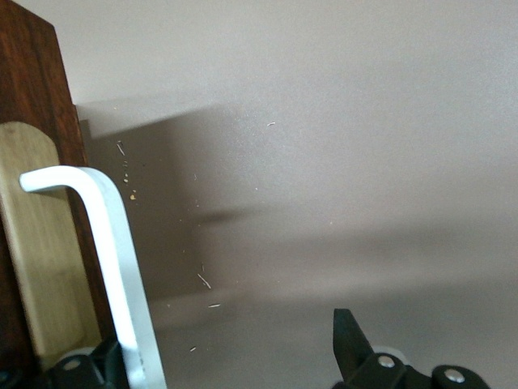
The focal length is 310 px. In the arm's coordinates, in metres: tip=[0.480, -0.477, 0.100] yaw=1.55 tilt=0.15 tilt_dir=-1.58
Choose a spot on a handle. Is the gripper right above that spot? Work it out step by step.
Handle: pixel (113, 267)
Spot straight below the gripper: (268, 259)
Error right in the image ~ -0.038 m
Error up in the image ~ 0.041 m, ignoring height (the point only appears below the landing spot because of the viewpoint)
Image right, in the arm's axes = (cos(yaw), sin(yaw)) = (cos(1.55), sin(1.55)) = (0.021, 1.000)
Image up, in the arm's axes = (-sin(yaw), cos(yaw)) = (-1.000, 0.021)
Move = error right * image right + error up * image up = -0.038 * (0.021, 1.000) + 0.041 * (-1.000, 0.021) = (-0.042, -0.037) m
New position = tip + move = (0.480, -0.477) + (-0.042, -0.037) = (0.438, -0.514) m
Length of the move = sqrt((-0.042)**2 + (-0.037)**2) = 0.056 m
Lined up (within 0.02 m)? 0.056 >= 0.02, so no
